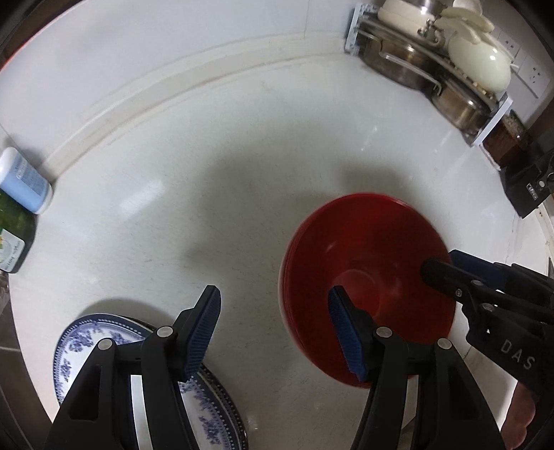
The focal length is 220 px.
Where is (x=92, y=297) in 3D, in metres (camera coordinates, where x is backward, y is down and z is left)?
(-0.160, 0.075, 0.195)

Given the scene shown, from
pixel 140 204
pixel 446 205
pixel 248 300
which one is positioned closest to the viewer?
pixel 248 300

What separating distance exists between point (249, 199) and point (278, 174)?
0.04m

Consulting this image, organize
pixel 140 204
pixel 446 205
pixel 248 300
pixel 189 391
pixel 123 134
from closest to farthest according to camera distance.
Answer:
1. pixel 189 391
2. pixel 248 300
3. pixel 140 204
4. pixel 446 205
5. pixel 123 134

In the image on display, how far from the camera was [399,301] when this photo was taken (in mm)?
143

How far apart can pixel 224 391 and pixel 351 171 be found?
254 mm

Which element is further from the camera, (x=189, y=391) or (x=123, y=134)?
(x=123, y=134)

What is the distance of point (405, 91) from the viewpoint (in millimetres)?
361

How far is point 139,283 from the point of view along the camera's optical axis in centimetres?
17.3

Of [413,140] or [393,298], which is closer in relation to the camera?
[393,298]

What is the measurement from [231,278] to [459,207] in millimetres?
317

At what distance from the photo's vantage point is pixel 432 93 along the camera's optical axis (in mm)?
351

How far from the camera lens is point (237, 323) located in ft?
0.55

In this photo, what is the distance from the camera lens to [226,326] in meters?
0.17

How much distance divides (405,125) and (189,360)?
0.41m

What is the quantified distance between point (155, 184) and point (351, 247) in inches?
8.40

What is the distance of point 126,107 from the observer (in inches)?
9.74

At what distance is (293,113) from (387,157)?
141mm

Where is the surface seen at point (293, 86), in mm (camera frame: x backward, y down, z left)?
(-312, -231, -27)

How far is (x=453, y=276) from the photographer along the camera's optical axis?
0.306 feet

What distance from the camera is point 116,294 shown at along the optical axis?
0.543 ft

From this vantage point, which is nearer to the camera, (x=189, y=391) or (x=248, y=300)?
(x=189, y=391)

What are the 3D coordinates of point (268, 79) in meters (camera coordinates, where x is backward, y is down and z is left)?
(-0.319, -0.252, 0.013)
